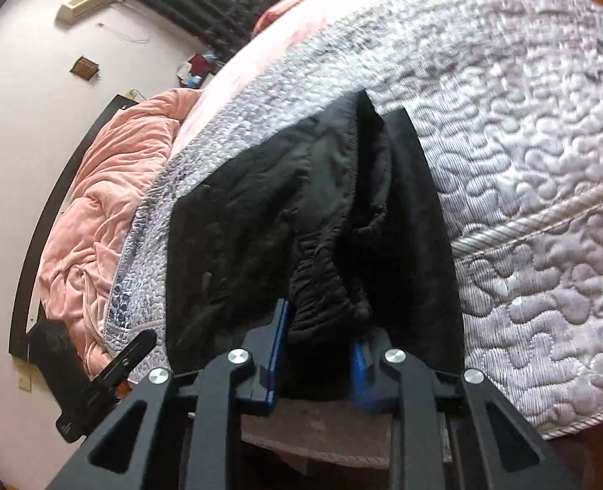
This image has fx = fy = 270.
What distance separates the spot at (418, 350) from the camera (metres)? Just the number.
0.136
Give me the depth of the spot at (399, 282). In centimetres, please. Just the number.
15.2
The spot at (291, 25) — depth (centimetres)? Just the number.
74.8
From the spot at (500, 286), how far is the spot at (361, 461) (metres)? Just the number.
0.169
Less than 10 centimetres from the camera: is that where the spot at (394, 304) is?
no
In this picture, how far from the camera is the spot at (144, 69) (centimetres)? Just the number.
173.6
